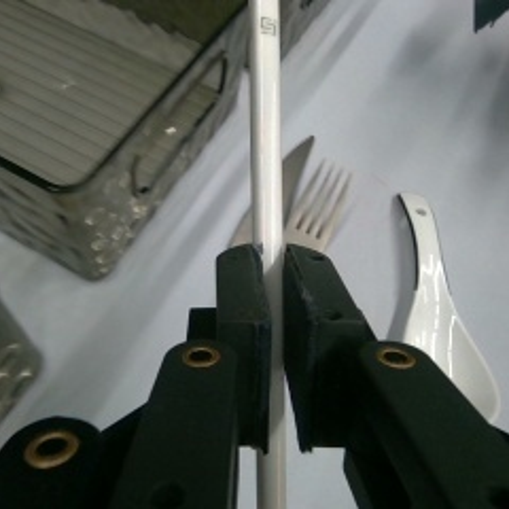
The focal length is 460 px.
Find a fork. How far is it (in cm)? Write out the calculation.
Pixel: (314, 217)
Edge pixels: (301, 199), (340, 216)
Size in pixels = √((340 − 301)² + (216 − 199)²) = 43 px
Physical size ≈ 2.4 cm
Distance = focal length × physical size / size in pixels = 460 × 2.4 / 43 = 25.7 cm
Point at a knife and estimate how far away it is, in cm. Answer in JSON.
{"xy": [295, 158], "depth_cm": 27.1}
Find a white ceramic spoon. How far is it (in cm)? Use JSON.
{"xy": [435, 334], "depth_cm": 23.0}
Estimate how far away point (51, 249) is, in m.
0.214
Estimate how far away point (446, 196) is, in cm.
27.4
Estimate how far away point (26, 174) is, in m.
0.161
